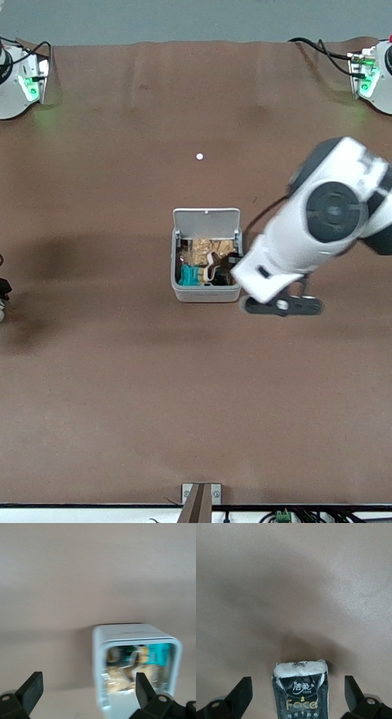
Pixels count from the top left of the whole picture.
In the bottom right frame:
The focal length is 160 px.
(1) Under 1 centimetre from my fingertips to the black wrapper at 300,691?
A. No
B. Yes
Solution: A. No
